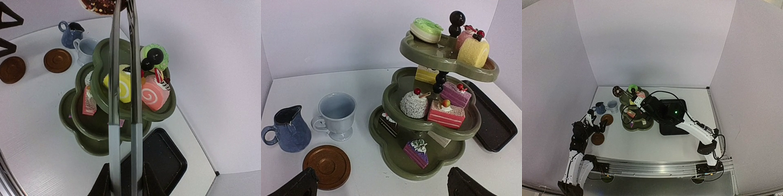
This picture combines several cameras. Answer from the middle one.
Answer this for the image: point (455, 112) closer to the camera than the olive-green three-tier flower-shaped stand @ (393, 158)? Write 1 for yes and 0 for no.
1

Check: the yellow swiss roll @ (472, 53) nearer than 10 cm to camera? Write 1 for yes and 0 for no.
0

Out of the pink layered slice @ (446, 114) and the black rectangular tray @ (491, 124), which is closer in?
The pink layered slice

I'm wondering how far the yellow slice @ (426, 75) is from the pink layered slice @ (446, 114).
0.141 m

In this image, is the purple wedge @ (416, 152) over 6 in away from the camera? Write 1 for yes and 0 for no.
1

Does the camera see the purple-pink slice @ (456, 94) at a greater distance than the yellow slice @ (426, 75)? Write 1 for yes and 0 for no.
0

